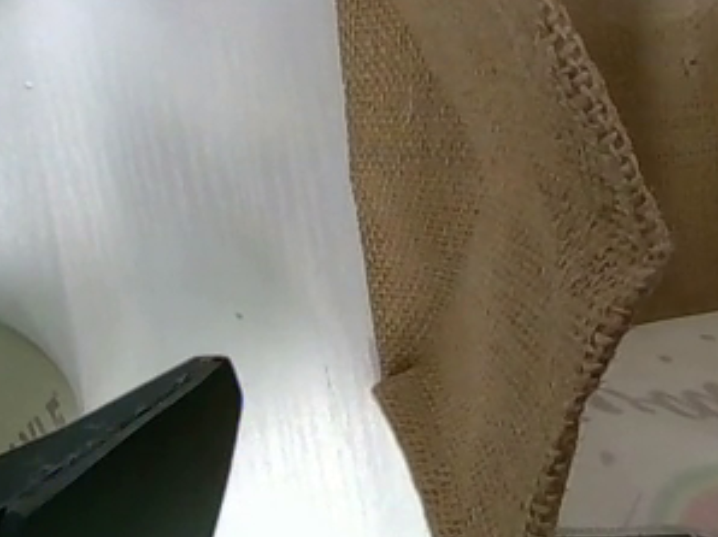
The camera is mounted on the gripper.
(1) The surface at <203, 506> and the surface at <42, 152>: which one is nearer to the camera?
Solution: the surface at <203, 506>
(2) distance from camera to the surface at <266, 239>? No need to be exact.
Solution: 27 centimeters
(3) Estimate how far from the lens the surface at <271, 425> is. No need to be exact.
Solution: 28 centimeters
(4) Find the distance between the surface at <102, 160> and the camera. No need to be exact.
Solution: 26 centimeters
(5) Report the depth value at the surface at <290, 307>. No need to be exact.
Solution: 27 centimeters
